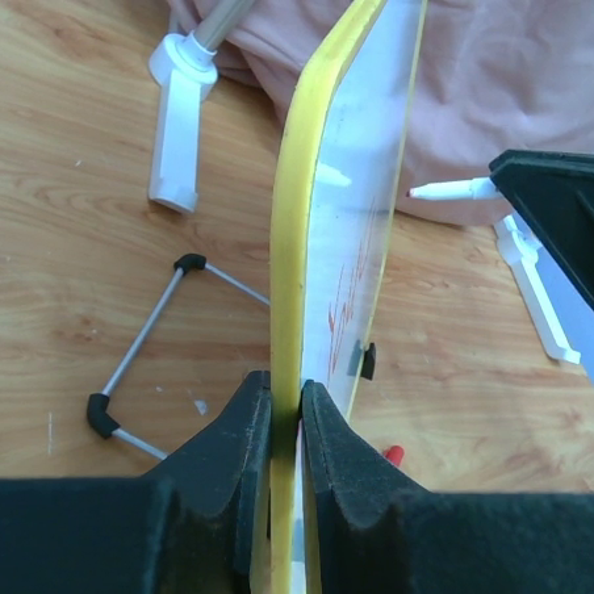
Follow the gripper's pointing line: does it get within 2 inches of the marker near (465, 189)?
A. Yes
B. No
B
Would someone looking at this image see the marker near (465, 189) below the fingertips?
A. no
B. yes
A
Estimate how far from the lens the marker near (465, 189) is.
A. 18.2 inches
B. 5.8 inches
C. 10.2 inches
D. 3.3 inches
C
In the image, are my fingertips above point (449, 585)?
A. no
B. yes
B
